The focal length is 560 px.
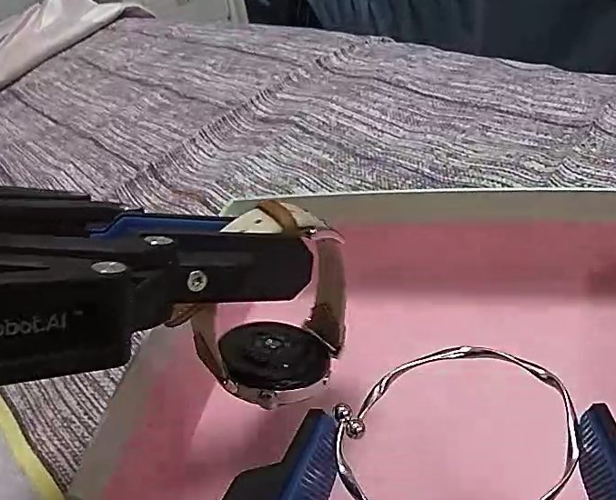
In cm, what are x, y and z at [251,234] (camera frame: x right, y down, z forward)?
(-1.5, -0.4, 15.0)

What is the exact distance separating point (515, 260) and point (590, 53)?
25.56 inches

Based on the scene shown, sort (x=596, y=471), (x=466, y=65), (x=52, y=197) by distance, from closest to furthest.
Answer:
(x=596, y=471) < (x=52, y=197) < (x=466, y=65)

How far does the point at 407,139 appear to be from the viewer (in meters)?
0.34

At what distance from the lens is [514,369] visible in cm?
19.7

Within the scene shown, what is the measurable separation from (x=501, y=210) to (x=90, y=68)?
1.731 ft

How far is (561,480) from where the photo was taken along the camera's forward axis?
155 mm

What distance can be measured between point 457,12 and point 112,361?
0.97 m

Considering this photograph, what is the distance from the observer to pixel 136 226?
0.15 metres

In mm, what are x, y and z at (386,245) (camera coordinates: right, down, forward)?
(33, -2, 236)

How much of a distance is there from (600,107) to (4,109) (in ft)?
1.97

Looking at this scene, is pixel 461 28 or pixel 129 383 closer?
pixel 129 383

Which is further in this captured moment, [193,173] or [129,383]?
[193,173]

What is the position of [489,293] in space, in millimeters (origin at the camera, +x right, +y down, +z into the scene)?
(76, 18, 227)

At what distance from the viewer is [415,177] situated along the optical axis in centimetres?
30.8

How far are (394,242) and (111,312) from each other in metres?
0.16

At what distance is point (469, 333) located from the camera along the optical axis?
217mm

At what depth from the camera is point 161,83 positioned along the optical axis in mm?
498

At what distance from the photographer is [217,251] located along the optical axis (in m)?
0.14

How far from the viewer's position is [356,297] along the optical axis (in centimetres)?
25.0

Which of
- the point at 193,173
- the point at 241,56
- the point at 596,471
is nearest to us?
the point at 596,471

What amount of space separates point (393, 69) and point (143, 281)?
0.35 m

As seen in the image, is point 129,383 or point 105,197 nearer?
point 129,383
